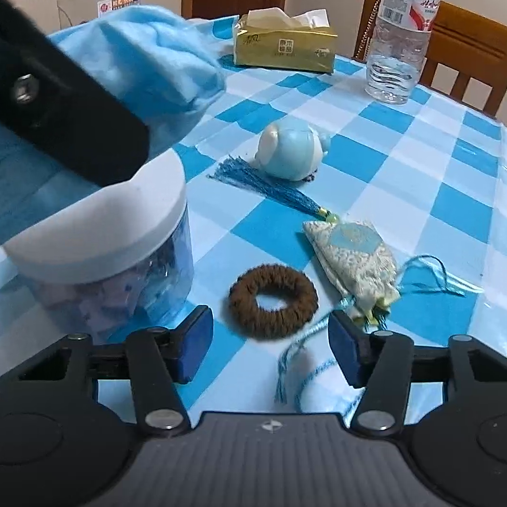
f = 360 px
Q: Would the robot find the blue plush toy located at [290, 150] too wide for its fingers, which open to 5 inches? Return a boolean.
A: false
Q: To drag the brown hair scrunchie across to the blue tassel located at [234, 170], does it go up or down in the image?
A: up
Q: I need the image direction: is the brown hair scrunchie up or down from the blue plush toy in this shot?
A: down
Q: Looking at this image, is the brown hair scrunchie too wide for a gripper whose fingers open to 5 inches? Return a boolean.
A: false
